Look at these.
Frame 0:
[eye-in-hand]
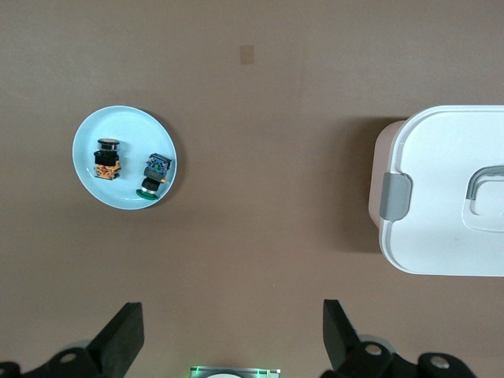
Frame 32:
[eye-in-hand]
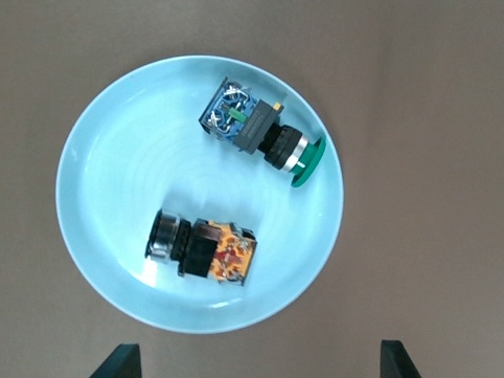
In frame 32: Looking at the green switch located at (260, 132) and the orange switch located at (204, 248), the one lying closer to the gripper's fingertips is the orange switch.
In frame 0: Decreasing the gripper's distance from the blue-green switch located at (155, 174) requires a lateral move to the left.
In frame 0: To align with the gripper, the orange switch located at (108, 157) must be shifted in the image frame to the right.
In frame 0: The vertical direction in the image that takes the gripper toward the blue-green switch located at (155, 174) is up.
